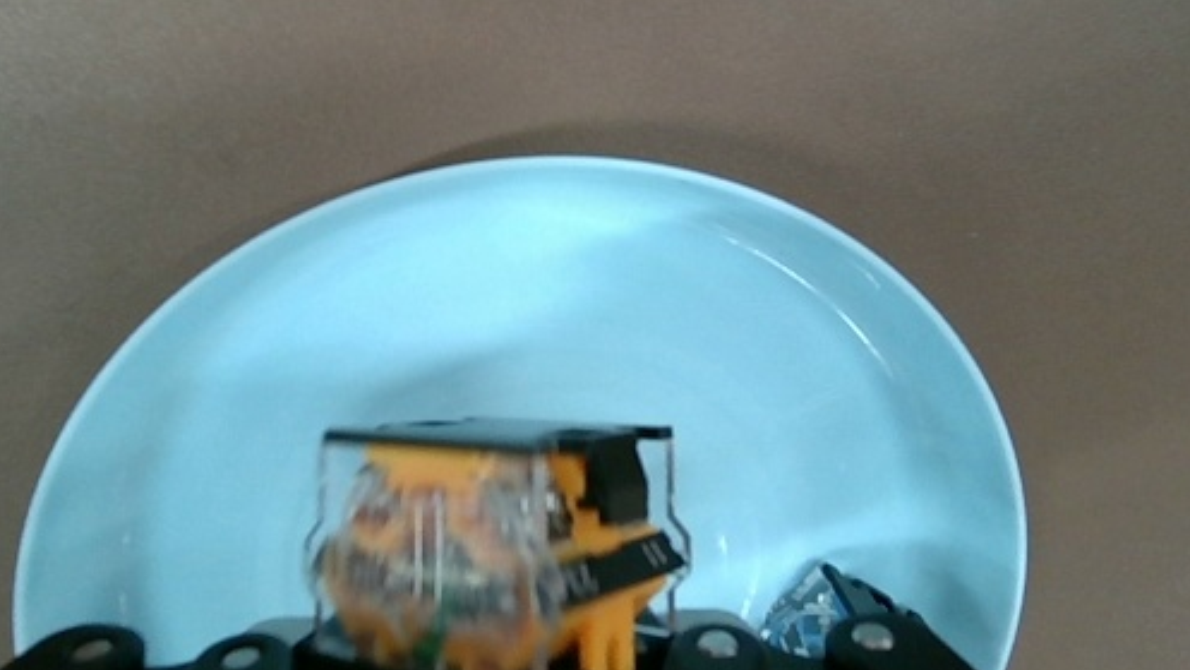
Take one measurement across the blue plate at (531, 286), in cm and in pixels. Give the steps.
True span ~ 15.7 cm
Edges: (79, 405), (1002, 423)
Apparent span = sqrt((1002 - 79)**2 + (423 - 405)**2) = 923 px
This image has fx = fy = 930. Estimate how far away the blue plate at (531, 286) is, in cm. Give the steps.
Depth = focal length * true span / apparent span = 930 * 15.7 / 923 = 15.8 cm
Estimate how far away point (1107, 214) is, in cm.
18.0
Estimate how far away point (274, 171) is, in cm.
16.1
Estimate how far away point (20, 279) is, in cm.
16.1
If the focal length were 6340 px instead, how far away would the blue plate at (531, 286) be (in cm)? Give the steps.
Depth = focal length * true span / apparent span = 6340 * 15.7 / 923 = 107.8 cm
